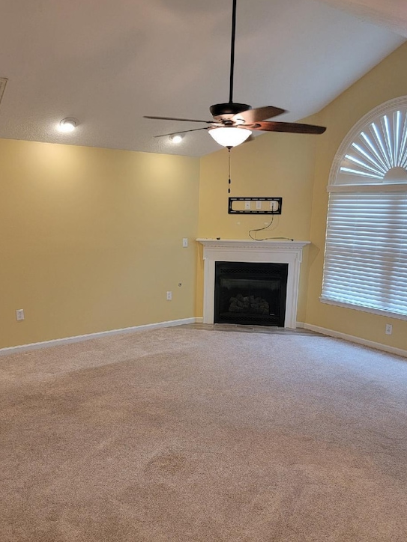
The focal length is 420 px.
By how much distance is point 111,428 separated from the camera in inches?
117

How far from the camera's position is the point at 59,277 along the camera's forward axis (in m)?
4.73

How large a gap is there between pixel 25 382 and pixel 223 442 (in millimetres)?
1981

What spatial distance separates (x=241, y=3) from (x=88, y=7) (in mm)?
1146

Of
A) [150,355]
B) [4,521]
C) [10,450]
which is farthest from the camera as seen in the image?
[150,355]

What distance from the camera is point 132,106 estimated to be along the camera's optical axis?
13.5ft

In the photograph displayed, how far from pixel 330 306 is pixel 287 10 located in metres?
3.43

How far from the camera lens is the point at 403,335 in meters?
4.68

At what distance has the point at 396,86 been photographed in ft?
14.9

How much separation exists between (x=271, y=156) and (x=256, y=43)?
6.60 feet

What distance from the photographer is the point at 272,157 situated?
557 centimetres

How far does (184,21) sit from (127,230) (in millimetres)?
2576

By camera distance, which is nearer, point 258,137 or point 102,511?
point 102,511

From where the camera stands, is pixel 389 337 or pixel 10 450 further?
pixel 389 337

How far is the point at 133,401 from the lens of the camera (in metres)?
3.41

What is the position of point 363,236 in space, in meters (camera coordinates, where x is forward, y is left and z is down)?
(5.00, -1.88, -0.41)

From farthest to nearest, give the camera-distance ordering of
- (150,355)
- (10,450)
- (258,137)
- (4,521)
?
(258,137) > (150,355) > (10,450) > (4,521)

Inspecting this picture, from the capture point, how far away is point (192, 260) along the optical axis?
5.90 metres

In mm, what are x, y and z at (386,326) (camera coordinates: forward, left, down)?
(4840, -2099, 635)

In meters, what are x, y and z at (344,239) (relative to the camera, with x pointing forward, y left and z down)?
(5.21, -1.74, -0.38)

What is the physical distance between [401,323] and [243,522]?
332 cm

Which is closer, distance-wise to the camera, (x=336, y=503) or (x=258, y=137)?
(x=336, y=503)

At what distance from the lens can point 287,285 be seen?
18.9ft
